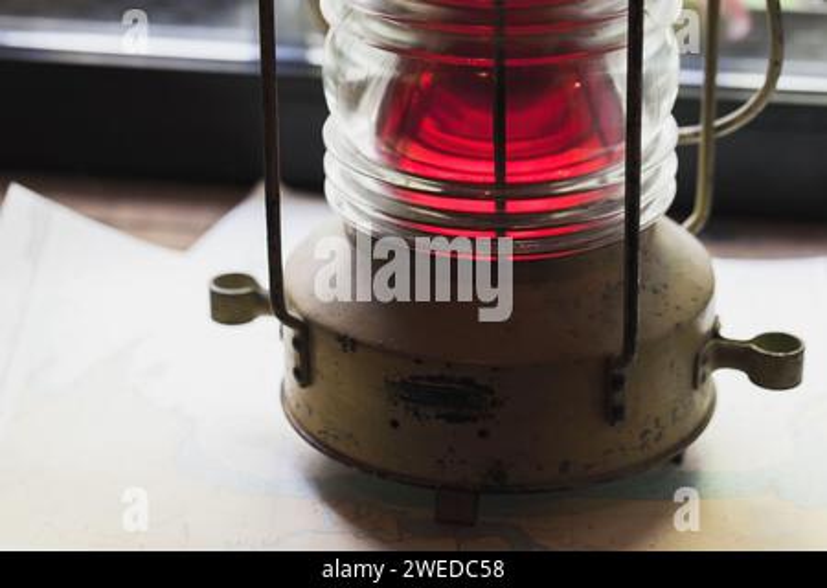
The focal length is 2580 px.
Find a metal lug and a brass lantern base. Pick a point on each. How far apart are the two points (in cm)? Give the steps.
Metal lug: pixel (237, 300), depth: about 110.7 cm
Brass lantern base: pixel (517, 375), depth: about 102.0 cm
Offset in the image plane: about 12.0 cm
Depth offset = 110.7 - 102.0 = 8.7 cm
Distance = sqrt(offset in the image plane^2 + depth offset^2) = sqrt(12.0^2 + 8.7^2) = 14.8 cm
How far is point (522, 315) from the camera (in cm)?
103.4
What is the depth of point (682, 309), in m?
1.05
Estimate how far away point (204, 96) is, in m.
1.37
